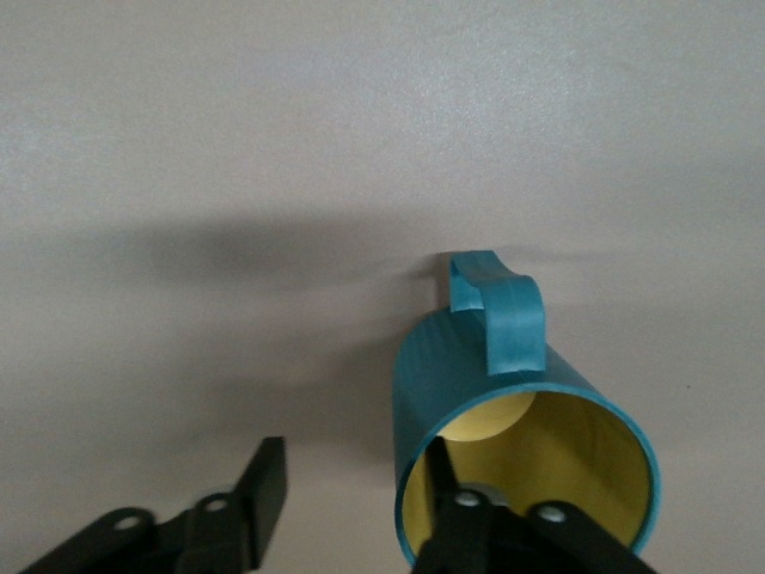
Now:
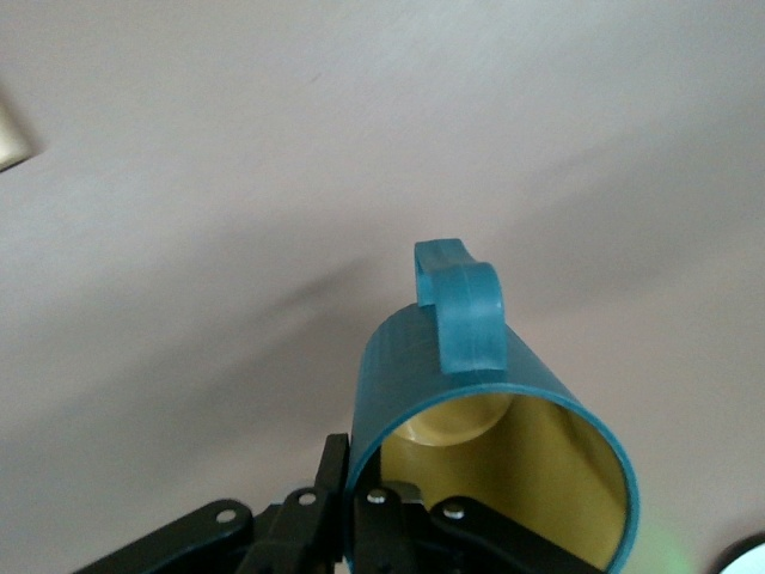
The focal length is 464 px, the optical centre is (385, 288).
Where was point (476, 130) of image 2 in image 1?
[98, 297]
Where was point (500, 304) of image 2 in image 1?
moved
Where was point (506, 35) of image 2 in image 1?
[156, 192]
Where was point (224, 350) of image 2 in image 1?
out of view
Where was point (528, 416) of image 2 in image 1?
moved
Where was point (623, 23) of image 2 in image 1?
[320, 230]
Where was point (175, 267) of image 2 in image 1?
out of view
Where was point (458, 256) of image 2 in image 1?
moved
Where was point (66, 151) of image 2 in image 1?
out of view
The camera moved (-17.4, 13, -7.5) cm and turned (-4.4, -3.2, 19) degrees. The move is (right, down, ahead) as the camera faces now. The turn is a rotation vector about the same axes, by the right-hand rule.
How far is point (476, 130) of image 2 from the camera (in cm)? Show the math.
In image 1: (98, 297)
Lens distortion: small
Without the rotation = (98, 297) rotated by (4.4, 3.2, -19) degrees = (146, 348)
Shift in x = 146 - 476 = -330 px
Pixels from centre = 146 - 385 = -239 px
Depth = (focal length * move right - pixels from centre * move ahead) / shift = (464 * (-17.4) - (-239) * (-7.5)) / (-330) = (-8073.6 - 1792.5) / (-330) = -9866.1 / (-330) = 29.9 cm
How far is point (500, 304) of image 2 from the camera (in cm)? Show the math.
In image 1: it moved, so can't triangulate
Depth: about 11.7 cm
